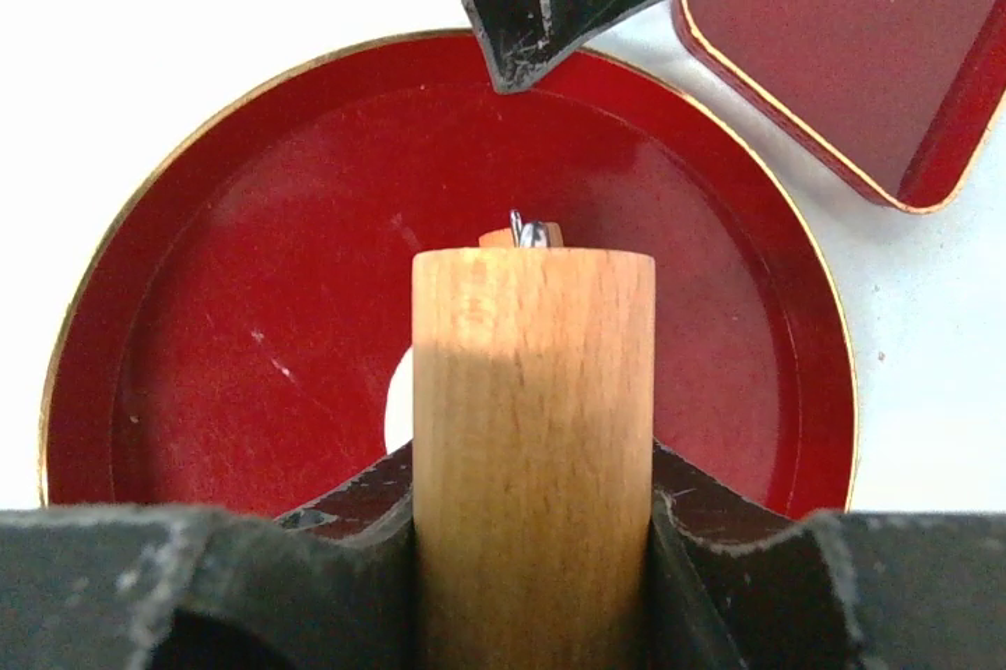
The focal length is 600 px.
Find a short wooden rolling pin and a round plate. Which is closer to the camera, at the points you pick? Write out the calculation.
Short wooden rolling pin: at (533, 317), depth ~ 7.4 cm
Round plate: at (236, 335), depth ~ 21.7 cm
Comparison: 7.4 < 21.7
Closer: short wooden rolling pin
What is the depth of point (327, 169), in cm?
22.5
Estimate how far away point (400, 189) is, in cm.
23.1
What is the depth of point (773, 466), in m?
0.276
